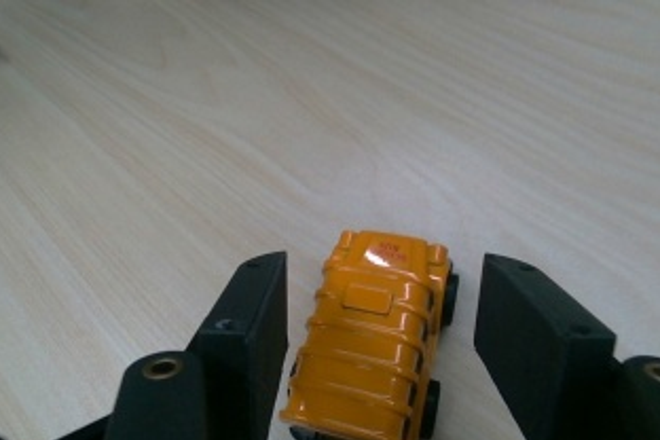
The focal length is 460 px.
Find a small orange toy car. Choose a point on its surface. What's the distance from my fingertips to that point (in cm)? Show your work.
Where the fingertips would meet: at (373, 289), depth: about 11.2 cm
Small orange toy car: at (358, 413), depth: about 11.5 cm
Ahead = object depth - fingertip depth = 11.5 - 11.2 = 0.3 cm
Right of the fingertips: about -0.4 cm
Down from the fingertips: about 3.1 cm
Distance = sqrt(ahead^2 + right^2 + down^2) = sqrt(0.3^2 + (-0.4)^2 + 3.1^2) = 3.1 cm
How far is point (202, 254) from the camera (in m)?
0.168
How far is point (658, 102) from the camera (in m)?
0.170
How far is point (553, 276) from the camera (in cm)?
14.7
